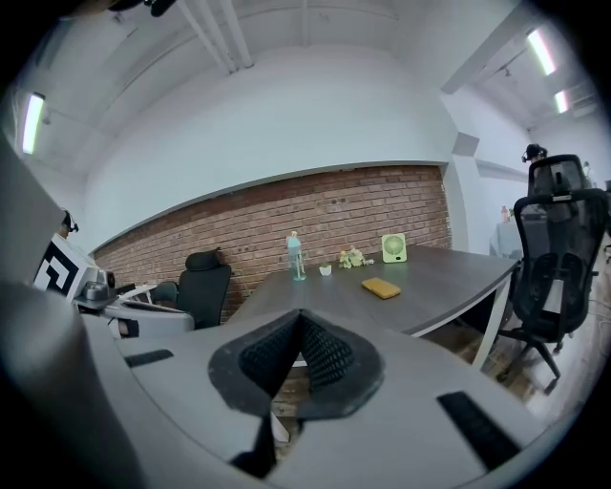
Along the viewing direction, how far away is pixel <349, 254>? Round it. 87 cm from the camera.
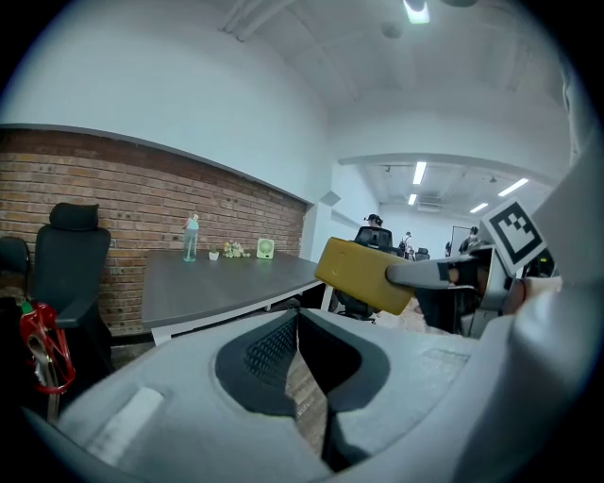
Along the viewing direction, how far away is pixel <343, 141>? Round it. 183 cm from the camera.
